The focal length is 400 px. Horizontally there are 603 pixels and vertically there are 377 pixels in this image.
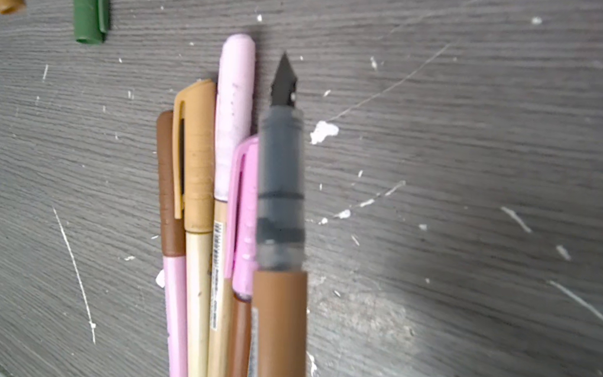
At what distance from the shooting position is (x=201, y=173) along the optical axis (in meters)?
0.157

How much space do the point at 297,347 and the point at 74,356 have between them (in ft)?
0.703

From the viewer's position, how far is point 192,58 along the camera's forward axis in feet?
0.556

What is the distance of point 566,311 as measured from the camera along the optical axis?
112mm

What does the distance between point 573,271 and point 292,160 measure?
8.4 cm

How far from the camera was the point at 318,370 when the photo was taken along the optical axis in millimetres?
151

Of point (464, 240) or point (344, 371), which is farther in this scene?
point (344, 371)

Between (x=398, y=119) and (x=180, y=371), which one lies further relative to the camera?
(x=180, y=371)

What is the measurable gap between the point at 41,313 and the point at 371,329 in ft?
0.723

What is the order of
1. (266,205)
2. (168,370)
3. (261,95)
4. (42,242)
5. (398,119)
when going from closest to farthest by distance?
(266,205) < (398,119) < (261,95) < (168,370) < (42,242)

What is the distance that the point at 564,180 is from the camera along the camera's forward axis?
11.0cm

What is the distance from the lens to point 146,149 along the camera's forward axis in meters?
0.188

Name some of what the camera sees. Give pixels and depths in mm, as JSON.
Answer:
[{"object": "brown pen", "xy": [279, 366], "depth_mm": 77}]

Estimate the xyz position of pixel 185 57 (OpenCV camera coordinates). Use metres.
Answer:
(-0.052, -0.054, 0.171)

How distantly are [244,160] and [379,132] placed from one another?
0.049 metres

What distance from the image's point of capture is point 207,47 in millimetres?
165

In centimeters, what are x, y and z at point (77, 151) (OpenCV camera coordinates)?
(-12.6, -1.9, 21.5)

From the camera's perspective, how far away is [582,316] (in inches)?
4.36
